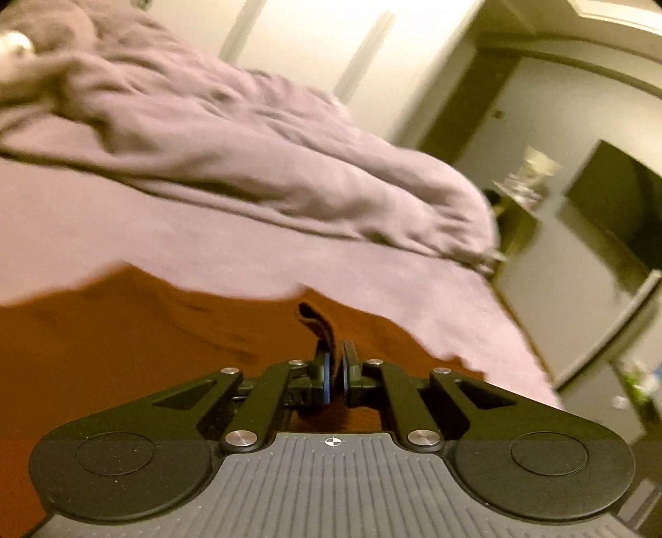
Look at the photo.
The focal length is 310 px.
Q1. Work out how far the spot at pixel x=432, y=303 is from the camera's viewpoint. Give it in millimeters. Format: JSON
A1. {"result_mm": 515}

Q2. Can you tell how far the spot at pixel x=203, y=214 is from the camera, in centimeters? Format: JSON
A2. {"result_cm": 42.2}

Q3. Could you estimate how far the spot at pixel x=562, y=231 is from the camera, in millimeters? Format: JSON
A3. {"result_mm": 1680}

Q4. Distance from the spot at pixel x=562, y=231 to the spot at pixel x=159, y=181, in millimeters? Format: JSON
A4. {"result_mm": 2264}

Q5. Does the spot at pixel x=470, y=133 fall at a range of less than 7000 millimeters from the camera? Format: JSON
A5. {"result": true}

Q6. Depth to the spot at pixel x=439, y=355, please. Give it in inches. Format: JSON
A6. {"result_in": 16.3}

